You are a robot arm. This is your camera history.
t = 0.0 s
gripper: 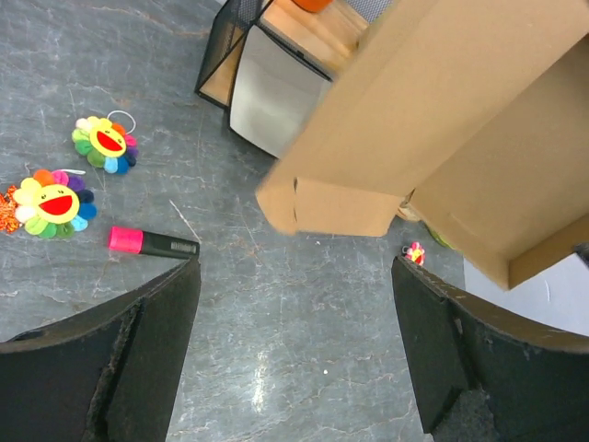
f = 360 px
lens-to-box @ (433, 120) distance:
36.0 cm
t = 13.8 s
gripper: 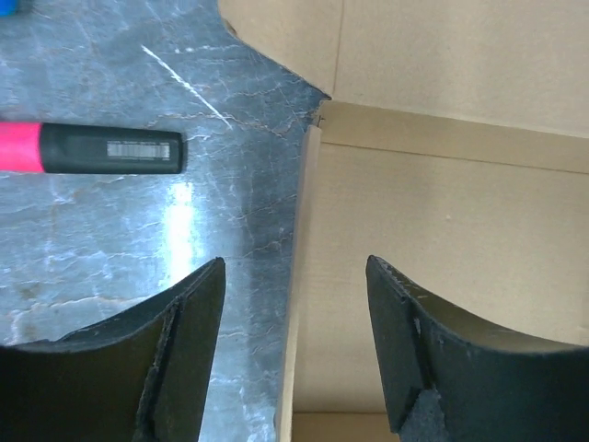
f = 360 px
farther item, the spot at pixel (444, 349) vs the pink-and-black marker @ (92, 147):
The pink-and-black marker @ (92, 147)
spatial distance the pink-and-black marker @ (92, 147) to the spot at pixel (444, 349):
20.0 cm
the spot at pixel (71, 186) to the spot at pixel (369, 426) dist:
23.9 cm
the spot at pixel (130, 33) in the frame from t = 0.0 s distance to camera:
48.1 cm
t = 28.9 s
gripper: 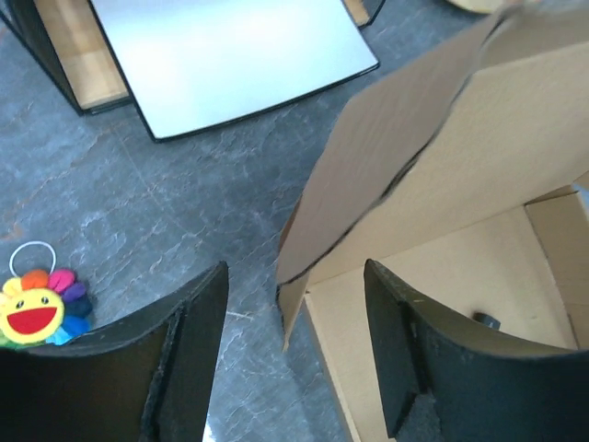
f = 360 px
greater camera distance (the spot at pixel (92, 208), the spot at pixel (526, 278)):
The spot at pixel (526, 278)
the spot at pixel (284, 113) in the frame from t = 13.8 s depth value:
21.9 cm
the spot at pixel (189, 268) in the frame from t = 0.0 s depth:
13.6 cm
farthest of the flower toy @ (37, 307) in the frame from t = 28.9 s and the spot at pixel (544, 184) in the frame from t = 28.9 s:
The spot at pixel (544, 184) in the frame from t = 28.9 s
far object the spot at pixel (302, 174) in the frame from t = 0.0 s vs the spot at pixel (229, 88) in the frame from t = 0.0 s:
The spot at pixel (229, 88) in the frame from t = 0.0 s
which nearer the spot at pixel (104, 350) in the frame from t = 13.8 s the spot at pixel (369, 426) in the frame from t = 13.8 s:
The spot at pixel (104, 350) in the frame from t = 13.8 s
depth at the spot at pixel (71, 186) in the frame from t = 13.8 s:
21.1 cm
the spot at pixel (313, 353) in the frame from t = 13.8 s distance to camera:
23.7 cm
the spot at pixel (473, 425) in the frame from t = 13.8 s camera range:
6.5 cm
